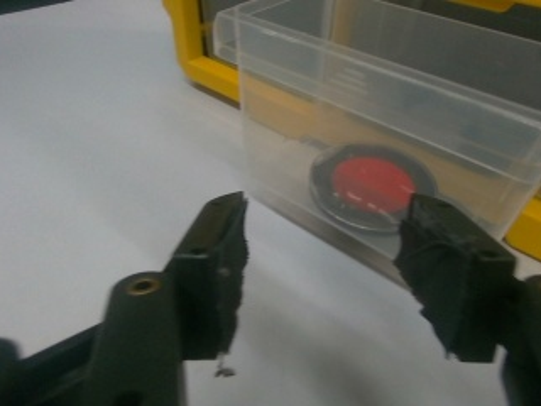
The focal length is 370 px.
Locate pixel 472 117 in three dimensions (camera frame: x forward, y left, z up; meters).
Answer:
(0.093, -0.053, 0.022)

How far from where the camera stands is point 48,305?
0.163m

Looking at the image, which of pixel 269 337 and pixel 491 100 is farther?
pixel 269 337

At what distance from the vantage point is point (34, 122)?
0.266 m

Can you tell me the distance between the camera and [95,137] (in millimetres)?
254

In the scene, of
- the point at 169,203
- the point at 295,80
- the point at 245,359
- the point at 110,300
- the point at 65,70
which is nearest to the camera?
the point at 110,300

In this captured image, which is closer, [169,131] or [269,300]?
[269,300]

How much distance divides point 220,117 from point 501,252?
0.234 metres

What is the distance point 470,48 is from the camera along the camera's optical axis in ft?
0.497

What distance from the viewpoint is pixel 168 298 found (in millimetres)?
66

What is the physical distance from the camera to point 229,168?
0.234m

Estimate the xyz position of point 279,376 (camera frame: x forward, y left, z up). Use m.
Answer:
(0.142, -0.004, -0.067)

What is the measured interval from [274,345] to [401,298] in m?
0.063

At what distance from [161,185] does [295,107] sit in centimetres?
11.3

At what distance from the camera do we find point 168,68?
1.096ft

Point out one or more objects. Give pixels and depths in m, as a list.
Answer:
- red-centred round disc (371, 183): 0.139 m

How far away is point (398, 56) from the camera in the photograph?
18.5 centimetres

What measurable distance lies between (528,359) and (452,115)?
0.061 m
